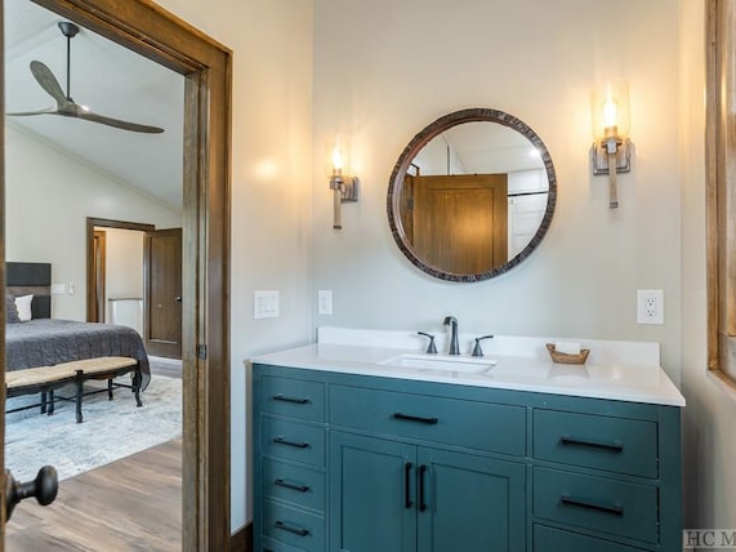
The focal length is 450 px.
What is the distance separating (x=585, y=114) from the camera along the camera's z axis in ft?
6.27

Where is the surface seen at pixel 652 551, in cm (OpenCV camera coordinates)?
(81, 78, 131)

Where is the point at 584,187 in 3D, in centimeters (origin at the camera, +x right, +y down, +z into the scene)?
(90, -37, 191)

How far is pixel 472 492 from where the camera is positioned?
60.0 inches

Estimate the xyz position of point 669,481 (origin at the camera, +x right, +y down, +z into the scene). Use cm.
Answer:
(85, 58, 129)

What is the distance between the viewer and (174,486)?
8.81 ft

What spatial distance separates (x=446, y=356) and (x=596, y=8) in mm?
1598

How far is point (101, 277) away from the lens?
7.36 meters

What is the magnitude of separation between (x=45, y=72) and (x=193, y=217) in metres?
2.08

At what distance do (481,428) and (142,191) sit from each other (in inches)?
249

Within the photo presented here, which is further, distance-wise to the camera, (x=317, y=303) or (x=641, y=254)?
(x=317, y=303)

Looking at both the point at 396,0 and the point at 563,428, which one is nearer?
the point at 563,428

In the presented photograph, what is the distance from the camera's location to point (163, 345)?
6.79 m

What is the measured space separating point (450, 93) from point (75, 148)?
205 inches

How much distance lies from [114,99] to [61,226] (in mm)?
2129

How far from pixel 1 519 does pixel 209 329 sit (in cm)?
127

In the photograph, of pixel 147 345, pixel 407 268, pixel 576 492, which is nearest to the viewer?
pixel 576 492

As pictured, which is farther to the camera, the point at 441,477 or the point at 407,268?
the point at 407,268

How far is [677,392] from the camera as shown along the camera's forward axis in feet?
4.42

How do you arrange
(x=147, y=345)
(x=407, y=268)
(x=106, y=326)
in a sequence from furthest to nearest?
1. (x=147, y=345)
2. (x=106, y=326)
3. (x=407, y=268)

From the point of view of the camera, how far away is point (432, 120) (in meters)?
2.20

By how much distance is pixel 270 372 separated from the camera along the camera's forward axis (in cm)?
188

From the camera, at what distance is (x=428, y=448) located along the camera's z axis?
1586 mm
